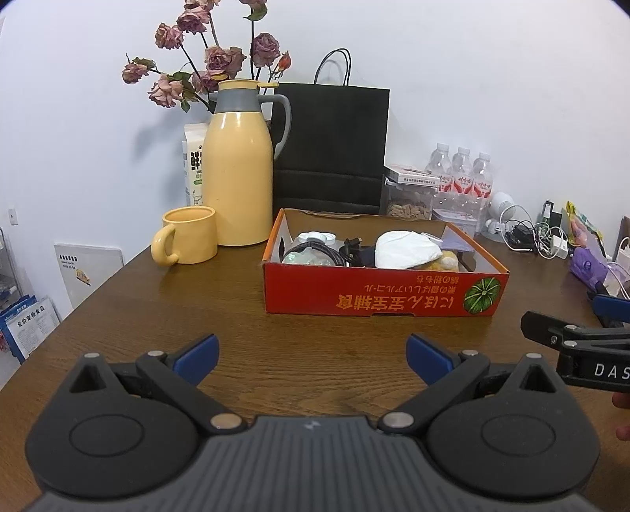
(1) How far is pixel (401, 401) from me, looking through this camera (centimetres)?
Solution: 24.0
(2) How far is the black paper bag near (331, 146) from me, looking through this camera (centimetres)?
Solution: 59.4
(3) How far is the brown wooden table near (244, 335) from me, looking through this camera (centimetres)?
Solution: 31.5
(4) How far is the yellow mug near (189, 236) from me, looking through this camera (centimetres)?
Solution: 44.2
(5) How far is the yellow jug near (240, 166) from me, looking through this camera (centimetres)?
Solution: 47.9
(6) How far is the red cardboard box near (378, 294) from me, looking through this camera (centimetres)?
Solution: 34.1
